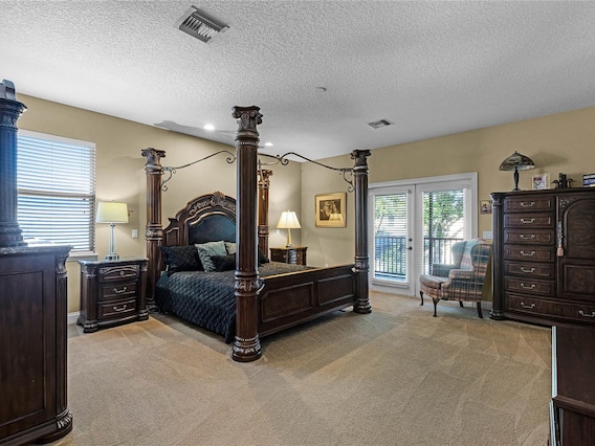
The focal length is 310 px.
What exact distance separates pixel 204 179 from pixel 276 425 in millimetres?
4273

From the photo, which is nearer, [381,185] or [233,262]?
[233,262]

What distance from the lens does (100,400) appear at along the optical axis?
2304 mm

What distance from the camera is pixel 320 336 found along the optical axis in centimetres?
359

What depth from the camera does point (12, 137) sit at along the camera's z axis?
1855mm

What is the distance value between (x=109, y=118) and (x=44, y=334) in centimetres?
343

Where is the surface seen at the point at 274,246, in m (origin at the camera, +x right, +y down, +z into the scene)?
(-0.48, 0.51, 6.79)

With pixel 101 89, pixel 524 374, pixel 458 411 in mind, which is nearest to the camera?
pixel 458 411

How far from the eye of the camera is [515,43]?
256 centimetres

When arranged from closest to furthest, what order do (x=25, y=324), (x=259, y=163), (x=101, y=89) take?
1. (x=25, y=324)
2. (x=101, y=89)
3. (x=259, y=163)

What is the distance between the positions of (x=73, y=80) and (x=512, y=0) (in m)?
3.91

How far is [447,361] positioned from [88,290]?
400cm

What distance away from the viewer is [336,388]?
245 centimetres

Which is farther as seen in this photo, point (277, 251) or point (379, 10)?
point (277, 251)

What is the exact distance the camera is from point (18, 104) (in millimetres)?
1855

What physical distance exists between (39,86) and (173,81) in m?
1.51

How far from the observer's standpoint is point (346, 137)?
5.33 metres

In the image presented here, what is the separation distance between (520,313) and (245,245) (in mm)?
3620

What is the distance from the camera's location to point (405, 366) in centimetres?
283

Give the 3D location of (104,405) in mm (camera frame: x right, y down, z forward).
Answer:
(-1369, 1296, 2239)

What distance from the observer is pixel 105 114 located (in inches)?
169

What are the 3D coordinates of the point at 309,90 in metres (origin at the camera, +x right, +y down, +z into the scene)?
(0.14, -1.47, 3.49)

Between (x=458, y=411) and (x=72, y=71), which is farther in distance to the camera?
(x=72, y=71)
